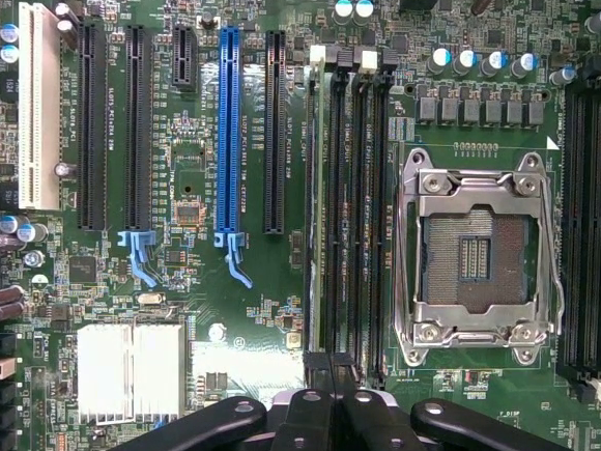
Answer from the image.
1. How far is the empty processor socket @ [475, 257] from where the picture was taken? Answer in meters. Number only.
0.192
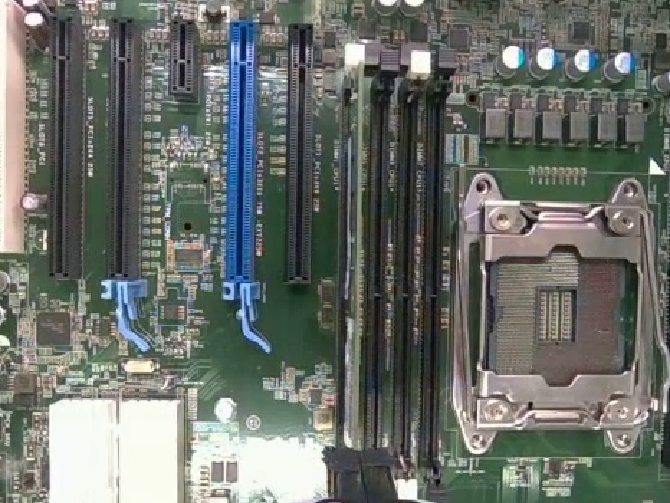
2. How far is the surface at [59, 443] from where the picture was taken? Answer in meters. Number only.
0.190
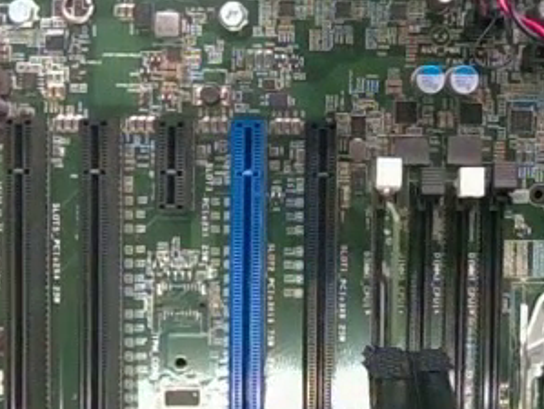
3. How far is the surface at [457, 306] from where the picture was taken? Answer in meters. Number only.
0.206
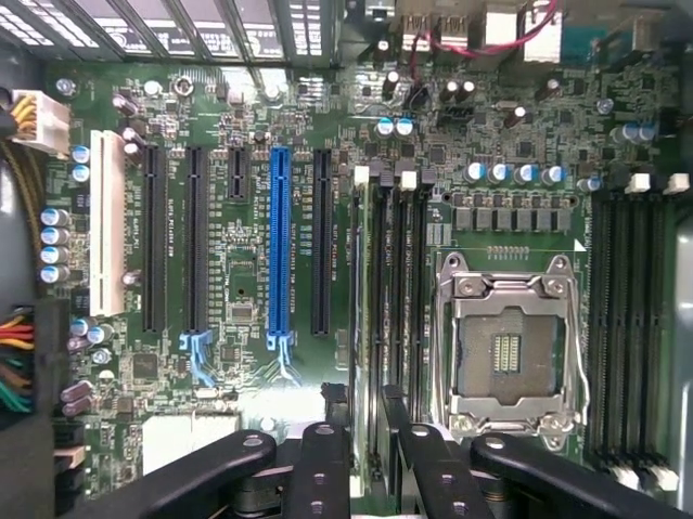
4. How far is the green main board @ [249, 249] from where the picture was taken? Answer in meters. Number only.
0.215
